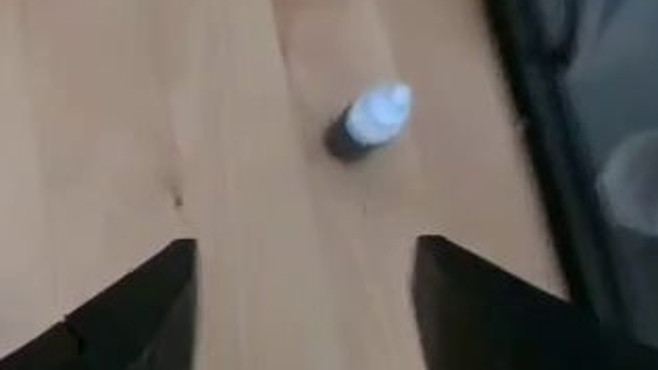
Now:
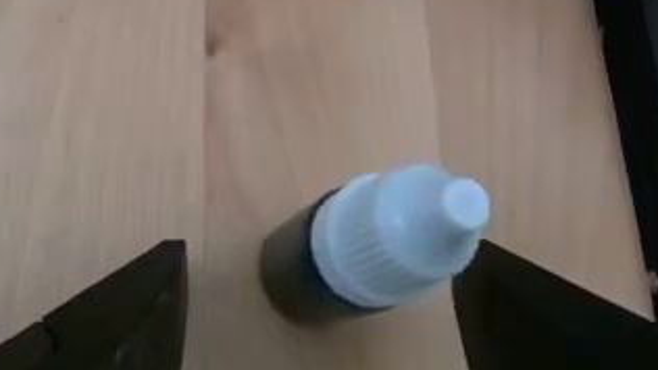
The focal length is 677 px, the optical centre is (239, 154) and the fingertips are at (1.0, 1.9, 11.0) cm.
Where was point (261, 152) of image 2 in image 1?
[314, 90]
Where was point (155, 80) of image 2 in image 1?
[261, 67]
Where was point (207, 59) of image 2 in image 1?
[282, 53]
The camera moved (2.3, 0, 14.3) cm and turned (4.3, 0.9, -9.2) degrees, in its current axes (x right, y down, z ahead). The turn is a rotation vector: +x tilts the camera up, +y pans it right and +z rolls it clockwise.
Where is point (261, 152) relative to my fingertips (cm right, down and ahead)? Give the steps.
Same point in image 1: (314, 90)
Lens distortion: small
Without the rotation = (314, 90) rotated by (-4.3, -0.9, 9.2) degrees = (308, 153)
Parallax in x = 308 - 261 = 47 px
Pixels from centre = 308 - 239 = 69 px
Depth = (focal length * move right - pixels from centre * move ahead) / parallax = (677 * 2.3 - 69 * 14.3) / 47 = (1557.1 - 986.7) / 47 = 570.4 / 47 = 12.1 cm
Right of the camera = (x - centre x) * depth / focal length = (261 - 239) * 12.1 / 677 = 0.4 cm
Down from the camera = (y - centre y) * depth / focal length = (152 - 154) * 12.1 / 677 = 0.0 cm
From the fingertips = (right, down, depth) - fingertips = (0.4, 0.0, 12.1) - (1.0, 1.9, 11.0) = (-0.6, -1.9, 1.1) cm
If I closed now, would that point be between the fingertips? no
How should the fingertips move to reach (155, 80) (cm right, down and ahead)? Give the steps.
Same point in image 1: (261, 67)
Lens distortion: small
Without the rotation = (261, 67) rotated by (-4.3, -0.9, 9.2) degrees = (260, 122)
Parallax in x = 260 - 155 = 105 px
Pixels from centre = 260 - 239 = 21 px
Depth = (focal length * move right - pixels from centre * move ahead) / parallax = (677 * 2.3 - 21 * 14.3) / 105 = (1557.1 - 300.3) / 105 = 1256.8 / 105 = 12.0 cm
Right of the camera = (x - centre x) * depth / focal length = (155 - 239) * 12.0 / 677 = -1.5 cm
Down from the camera = (y - centre y) * depth / focal length = (80 - 154) * 12.0 / 677 = -1.3 cm
From the fingertips = (right, down, depth) - fingertips = (-1.5, -1.3, 12.0) - (1.0, 1.9, 11.0) = (-2.5, -3.2, 1.0) cm
If I closed now, would that point be between the fingertips? no
